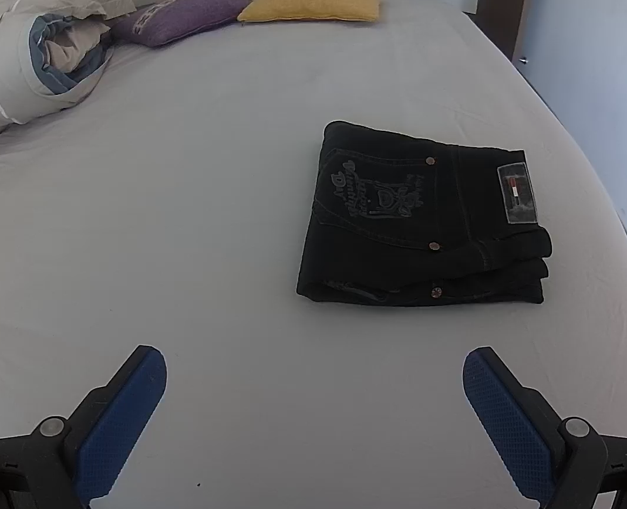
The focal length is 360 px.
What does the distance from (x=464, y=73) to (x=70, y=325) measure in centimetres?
85.3

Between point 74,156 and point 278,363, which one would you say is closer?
point 278,363

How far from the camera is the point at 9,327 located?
0.312 meters

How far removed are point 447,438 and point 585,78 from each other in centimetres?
196.0

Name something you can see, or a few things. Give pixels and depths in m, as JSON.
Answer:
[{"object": "folded black pants", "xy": [422, 217], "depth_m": 0.365}, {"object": "bed", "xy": [149, 220], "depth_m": 0.412}]

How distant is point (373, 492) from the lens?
22.5cm

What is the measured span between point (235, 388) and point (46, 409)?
0.199 m

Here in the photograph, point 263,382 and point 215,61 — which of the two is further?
point 215,61

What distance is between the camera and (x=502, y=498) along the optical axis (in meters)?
0.208

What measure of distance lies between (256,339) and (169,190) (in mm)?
247

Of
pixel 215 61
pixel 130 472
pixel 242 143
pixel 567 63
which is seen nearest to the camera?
pixel 130 472

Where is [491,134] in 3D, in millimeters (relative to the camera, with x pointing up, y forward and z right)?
(196, 523, 291)

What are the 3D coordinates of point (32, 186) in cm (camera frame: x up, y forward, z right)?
(11.5, 48.0, -48.3)

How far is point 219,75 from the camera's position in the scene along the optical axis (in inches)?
27.25

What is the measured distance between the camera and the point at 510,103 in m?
0.607

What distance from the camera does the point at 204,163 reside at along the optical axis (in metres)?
0.479

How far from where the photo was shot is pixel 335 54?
0.746 meters

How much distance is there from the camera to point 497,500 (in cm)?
20.8
